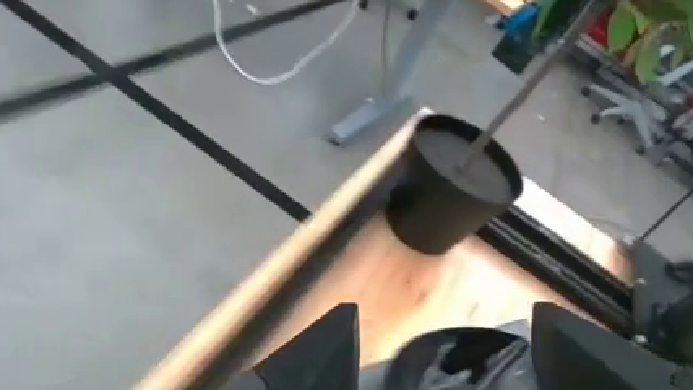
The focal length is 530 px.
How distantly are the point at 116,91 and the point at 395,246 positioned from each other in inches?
61.54

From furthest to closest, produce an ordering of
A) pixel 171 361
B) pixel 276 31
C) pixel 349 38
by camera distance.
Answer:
pixel 349 38 → pixel 276 31 → pixel 171 361

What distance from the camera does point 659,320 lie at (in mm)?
544

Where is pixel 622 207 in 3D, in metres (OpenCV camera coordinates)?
(1.481, 0.061, 2.677)

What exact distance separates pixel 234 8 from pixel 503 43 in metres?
1.309

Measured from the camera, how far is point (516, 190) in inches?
19.01

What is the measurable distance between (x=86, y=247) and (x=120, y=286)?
0.138 meters

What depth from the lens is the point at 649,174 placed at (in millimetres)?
3158

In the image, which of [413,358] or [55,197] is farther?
[55,197]

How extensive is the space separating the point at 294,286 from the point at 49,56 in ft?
5.691

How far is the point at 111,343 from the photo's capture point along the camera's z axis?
1206 millimetres

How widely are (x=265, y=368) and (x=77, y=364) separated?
1.253m

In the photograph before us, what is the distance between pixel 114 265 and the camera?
134.9 cm

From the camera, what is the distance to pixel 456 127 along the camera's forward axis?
0.523 metres

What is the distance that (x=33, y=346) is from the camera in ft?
3.751

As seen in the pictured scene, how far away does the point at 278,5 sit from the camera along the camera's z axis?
2702 millimetres

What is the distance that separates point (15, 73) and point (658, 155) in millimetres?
3493

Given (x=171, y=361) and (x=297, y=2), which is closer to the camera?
(x=171, y=361)

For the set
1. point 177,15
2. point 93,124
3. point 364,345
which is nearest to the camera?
point 364,345

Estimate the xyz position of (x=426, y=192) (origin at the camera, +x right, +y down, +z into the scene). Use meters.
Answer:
(0.072, -0.002, 0.465)

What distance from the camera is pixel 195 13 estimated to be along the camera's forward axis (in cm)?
232.7

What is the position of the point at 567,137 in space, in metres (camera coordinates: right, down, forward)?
(1.297, -0.339, 2.996)

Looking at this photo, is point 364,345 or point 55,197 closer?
point 364,345
